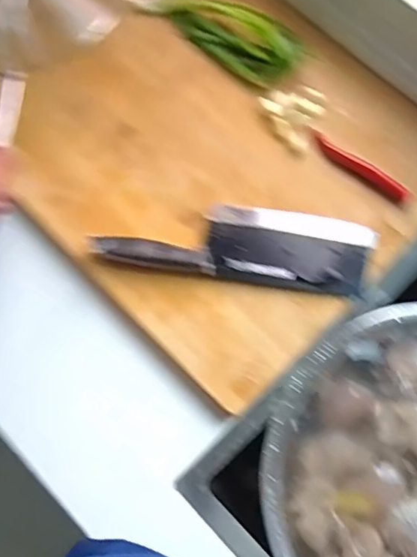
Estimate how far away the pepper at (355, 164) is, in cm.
57.8
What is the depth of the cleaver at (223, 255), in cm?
56.1
